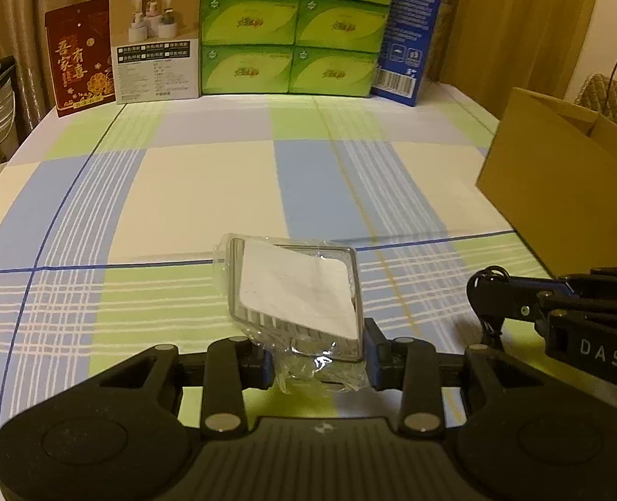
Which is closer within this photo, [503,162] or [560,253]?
[560,253]

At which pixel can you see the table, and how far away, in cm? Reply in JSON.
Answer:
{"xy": [193, 189], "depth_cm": 30.0}

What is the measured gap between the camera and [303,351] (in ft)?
0.416

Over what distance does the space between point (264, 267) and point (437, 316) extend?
14.5 cm

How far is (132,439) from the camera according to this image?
0.051m

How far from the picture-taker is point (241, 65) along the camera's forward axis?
43.2 centimetres

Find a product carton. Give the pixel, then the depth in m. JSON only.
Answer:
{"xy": [156, 48], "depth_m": 0.374}

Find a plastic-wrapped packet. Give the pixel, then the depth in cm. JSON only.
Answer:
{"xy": [296, 292], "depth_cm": 14.3}

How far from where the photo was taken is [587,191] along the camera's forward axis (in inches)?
8.39

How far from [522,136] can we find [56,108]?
0.606 meters

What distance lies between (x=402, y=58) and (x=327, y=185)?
0.307 m

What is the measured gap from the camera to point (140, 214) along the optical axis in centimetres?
27.0

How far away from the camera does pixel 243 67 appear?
43.5cm

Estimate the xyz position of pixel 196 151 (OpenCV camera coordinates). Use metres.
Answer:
(-0.122, -0.107, 0.345)

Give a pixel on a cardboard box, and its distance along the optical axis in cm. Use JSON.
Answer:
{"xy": [572, 185], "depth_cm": 22.8}

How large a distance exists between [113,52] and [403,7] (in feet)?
1.411

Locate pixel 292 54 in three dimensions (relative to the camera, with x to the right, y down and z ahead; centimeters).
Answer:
(-2.6, -28.2, 43.3)

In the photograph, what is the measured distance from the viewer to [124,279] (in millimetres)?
223

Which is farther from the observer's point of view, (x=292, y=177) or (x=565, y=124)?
(x=292, y=177)

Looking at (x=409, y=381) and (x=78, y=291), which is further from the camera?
(x=78, y=291)

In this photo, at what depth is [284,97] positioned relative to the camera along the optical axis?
47.0cm

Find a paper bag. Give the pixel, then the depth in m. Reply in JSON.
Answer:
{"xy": [79, 68], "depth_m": 0.352}
